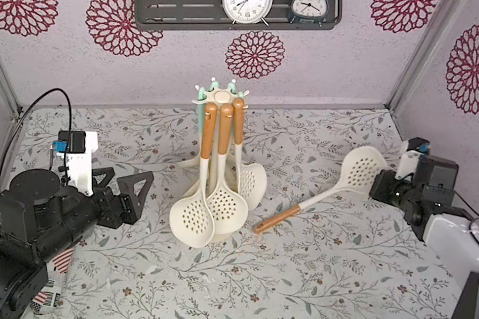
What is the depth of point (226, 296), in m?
0.87
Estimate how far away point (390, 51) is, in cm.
113.5
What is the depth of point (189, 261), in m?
0.93
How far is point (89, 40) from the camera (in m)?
1.09
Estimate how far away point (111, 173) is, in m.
0.67
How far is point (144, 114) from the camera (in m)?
1.23
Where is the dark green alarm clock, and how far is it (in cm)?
(310, 3), 91.3 cm
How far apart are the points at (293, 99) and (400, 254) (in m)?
0.55
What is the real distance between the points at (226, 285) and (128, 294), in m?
0.22
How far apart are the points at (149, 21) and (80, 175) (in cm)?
62.0
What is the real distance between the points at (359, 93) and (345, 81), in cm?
7.6
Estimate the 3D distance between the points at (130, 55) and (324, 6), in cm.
52.7
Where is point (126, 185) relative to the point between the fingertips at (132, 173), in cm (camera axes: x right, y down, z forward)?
0.4, 0.9, -9.8
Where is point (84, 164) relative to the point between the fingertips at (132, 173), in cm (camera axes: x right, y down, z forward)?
-5.5, -2.0, -9.3
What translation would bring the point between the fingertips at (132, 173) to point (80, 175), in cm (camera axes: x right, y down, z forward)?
-6.0, -0.3, -9.3
